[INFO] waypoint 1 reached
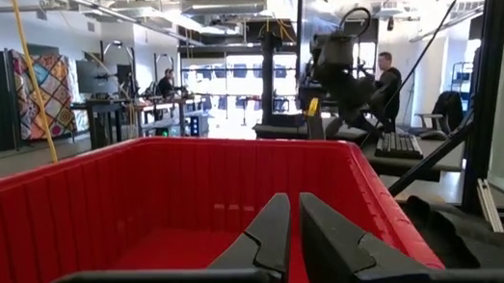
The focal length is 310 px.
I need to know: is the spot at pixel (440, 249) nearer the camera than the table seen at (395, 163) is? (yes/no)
Yes
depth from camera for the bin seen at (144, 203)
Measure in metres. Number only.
0.659
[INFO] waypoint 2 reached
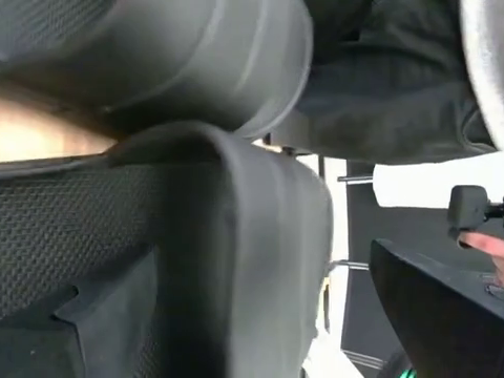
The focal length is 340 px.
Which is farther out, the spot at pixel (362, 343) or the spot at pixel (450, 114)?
spot at pixel (362, 343)
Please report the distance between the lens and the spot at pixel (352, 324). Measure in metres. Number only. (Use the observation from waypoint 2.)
2.253
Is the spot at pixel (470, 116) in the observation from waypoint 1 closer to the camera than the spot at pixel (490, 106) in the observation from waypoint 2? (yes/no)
No
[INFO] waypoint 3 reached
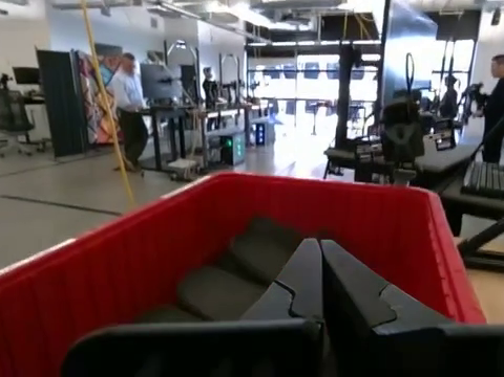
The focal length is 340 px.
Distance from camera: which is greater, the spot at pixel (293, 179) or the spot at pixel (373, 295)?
spot at pixel (293, 179)
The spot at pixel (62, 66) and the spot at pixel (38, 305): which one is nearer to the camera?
spot at pixel (38, 305)
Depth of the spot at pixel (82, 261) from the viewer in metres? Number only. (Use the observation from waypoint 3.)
0.415
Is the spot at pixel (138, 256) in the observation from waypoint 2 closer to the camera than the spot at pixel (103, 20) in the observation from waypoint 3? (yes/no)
Yes
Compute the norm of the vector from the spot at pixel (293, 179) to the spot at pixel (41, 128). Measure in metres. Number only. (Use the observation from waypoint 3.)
6.624
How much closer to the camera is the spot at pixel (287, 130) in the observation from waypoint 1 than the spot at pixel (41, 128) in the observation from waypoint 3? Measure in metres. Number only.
4.755
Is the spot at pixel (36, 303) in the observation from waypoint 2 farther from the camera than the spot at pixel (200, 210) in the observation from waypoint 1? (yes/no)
No
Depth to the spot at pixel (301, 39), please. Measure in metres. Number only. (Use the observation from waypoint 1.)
1.246
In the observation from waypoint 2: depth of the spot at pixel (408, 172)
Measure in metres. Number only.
2.141
